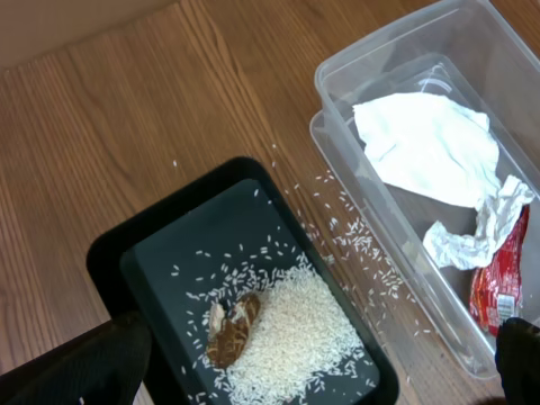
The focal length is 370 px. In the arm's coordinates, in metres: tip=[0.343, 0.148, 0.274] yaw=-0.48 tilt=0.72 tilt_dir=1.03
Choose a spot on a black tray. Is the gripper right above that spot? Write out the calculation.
Black tray: pixel (185, 231)
Where the gripper would land: (308, 310)
Offset right in the picture ≈ -0.131 m
Offset up in the picture ≈ 0.077 m
Picture right, in the arm's axes = (cos(yaw), sin(yaw)) = (cos(-0.48), sin(-0.48)) = (0.887, -0.462)
Picture up, in the arm's axes = (-sin(yaw), cos(yaw)) = (0.462, 0.887)
Move = offset right × picture right + offset up × picture up = -0.131 × (0.887, -0.462) + 0.077 × (0.462, 0.887) = (-0.081, 0.129) m
Goal = tip + move = (0.343, 0.148) + (-0.081, 0.129) = (0.262, 0.277) m
Distance to move = √((-0.081)² + 0.129²) = 0.152 m
Lined up (within 0.02 m)? 0.152 ≥ 0.02, so no
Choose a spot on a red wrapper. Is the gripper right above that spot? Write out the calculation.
Red wrapper: pixel (495, 298)
Where the gripper would land: (308, 310)
Offset right in the picture ≈ 0.183 m
Offset up in the picture ≈ 0.012 m
Picture right, in the arm's axes = (cos(yaw), sin(yaw)) = (cos(-0.48), sin(-0.48)) = (0.887, -0.462)
Picture up, in the arm's axes = (-sin(yaw), cos(yaw)) = (0.462, 0.887)
Move = offset right × picture right + offset up × picture up = 0.183 × (0.887, -0.462) + 0.012 × (0.462, 0.887) = (0.168, -0.074) m
Goal = tip + move = (0.343, 0.148) + (0.168, -0.074) = (0.511, 0.074) m
Distance to move = √(0.168² + (-0.074)²) = 0.184 m
Lined up (within 0.02 m)? 0.184 ≥ 0.02, so no
